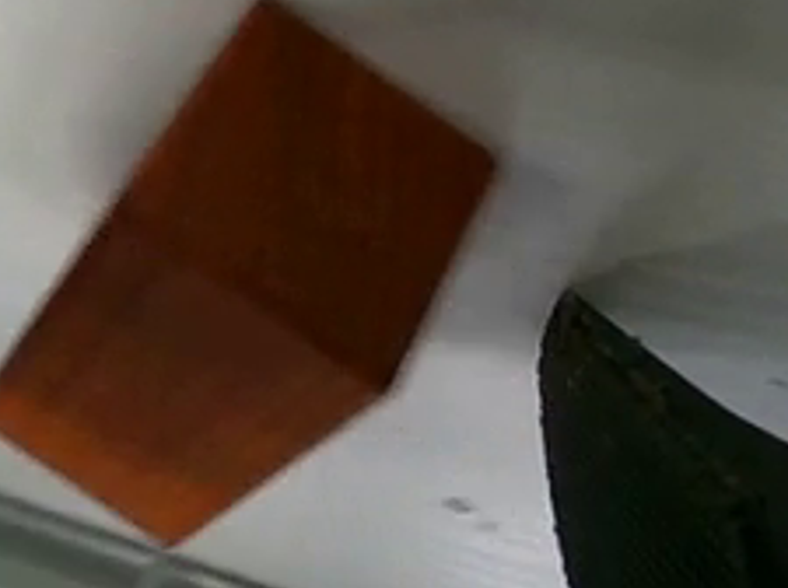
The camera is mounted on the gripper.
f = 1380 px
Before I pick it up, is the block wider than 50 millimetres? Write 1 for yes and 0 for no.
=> 0
